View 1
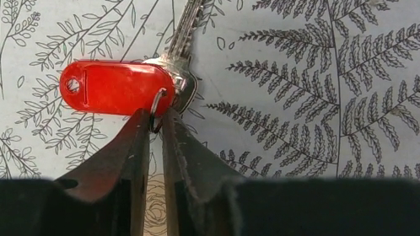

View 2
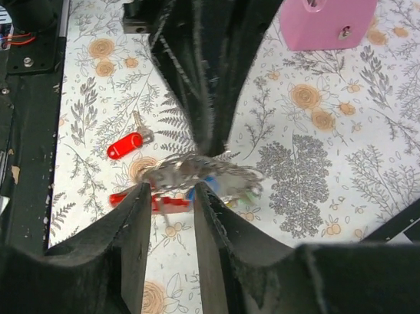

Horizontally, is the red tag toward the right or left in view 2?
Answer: left
